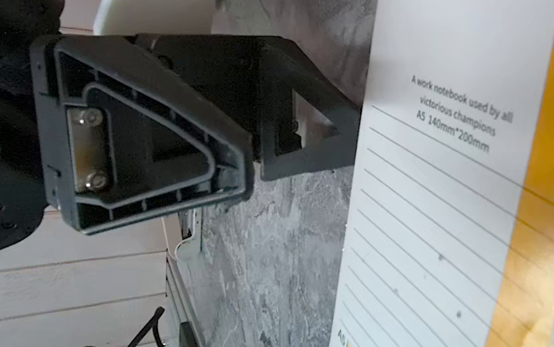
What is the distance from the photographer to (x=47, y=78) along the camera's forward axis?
0.18 meters

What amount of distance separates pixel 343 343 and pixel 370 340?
2.7 cm

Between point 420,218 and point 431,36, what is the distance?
0.06m

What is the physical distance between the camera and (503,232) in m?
0.12

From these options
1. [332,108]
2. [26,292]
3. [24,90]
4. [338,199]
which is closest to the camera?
[332,108]

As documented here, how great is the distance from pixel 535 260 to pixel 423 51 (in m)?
0.07

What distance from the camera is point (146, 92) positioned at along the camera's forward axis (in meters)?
0.16

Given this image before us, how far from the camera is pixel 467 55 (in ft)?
0.41

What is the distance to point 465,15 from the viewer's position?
125 mm

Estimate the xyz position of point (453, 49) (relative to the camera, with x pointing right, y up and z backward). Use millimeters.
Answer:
(55, 36, -131)

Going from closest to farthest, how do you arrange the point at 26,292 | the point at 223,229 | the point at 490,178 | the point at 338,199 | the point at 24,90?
1. the point at 490,178
2. the point at 338,199
3. the point at 24,90
4. the point at 223,229
5. the point at 26,292

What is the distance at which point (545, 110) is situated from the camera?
3.92 inches

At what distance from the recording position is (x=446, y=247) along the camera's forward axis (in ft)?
0.46

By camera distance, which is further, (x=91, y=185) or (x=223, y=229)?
(x=223, y=229)

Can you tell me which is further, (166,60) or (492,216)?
(166,60)

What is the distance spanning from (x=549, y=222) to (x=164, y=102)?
121 millimetres

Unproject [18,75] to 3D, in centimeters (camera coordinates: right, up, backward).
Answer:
(-11.7, 4.5, -24.6)

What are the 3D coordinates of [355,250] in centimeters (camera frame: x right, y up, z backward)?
(3.6, -3.2, -20.0)

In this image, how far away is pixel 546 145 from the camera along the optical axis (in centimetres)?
10.0

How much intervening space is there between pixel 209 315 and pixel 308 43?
345 mm

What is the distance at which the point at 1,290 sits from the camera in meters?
0.78

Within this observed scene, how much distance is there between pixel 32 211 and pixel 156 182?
137mm

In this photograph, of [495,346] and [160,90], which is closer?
[495,346]
